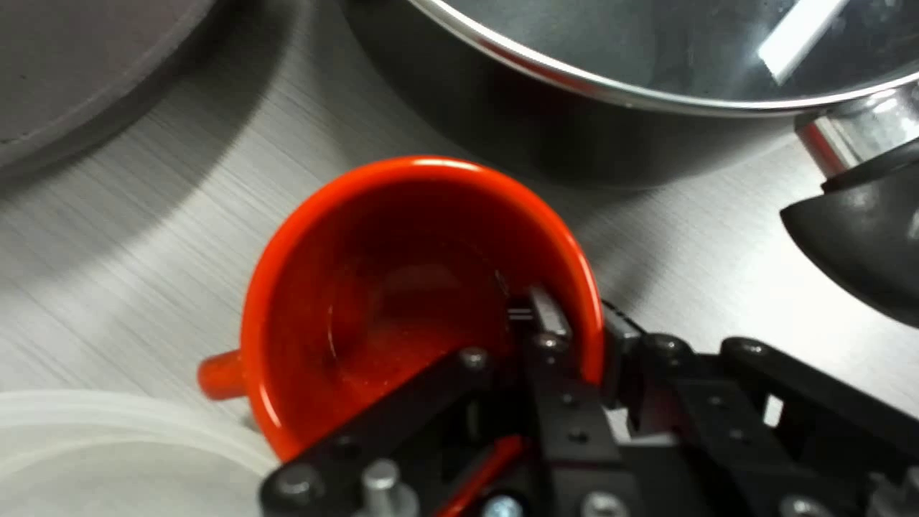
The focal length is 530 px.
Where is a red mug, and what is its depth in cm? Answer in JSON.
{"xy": [422, 239], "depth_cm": 20.7}
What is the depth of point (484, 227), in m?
0.180
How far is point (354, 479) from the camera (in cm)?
8.5
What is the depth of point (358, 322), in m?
0.207
